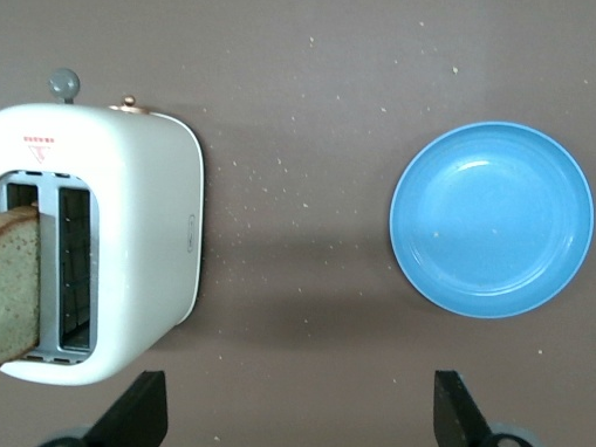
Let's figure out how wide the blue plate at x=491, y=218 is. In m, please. 0.200 meters
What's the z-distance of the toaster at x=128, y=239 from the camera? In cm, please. 34.2 centimeters
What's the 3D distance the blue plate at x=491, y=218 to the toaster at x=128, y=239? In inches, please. 13.5 inches
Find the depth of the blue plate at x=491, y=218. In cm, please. 46.6 centimeters
